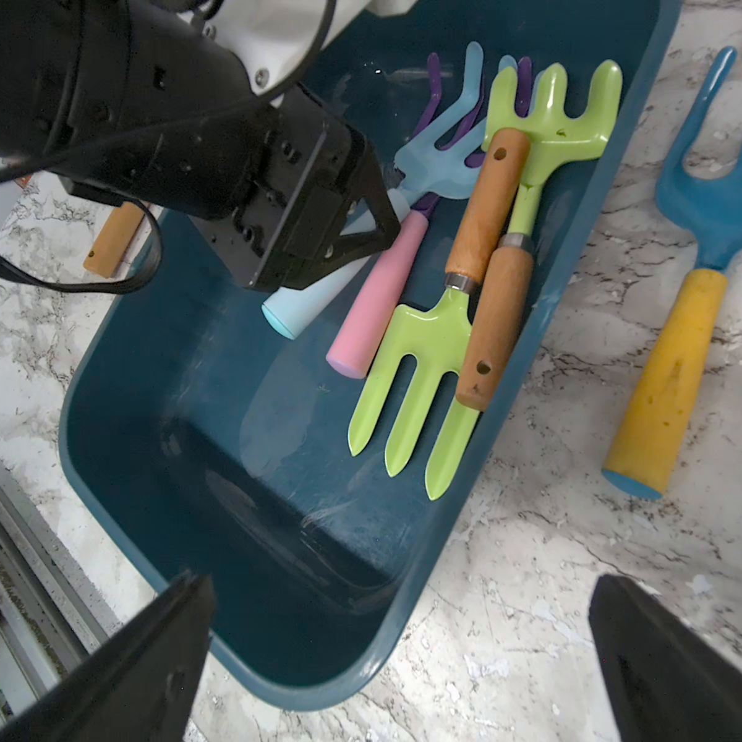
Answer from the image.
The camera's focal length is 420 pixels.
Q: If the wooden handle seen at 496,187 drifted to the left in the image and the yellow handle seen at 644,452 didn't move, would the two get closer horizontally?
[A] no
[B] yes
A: [A] no
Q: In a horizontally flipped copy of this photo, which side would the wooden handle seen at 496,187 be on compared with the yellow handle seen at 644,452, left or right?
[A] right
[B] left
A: [A] right
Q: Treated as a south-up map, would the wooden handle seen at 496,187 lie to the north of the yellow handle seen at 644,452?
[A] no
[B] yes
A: [A] no
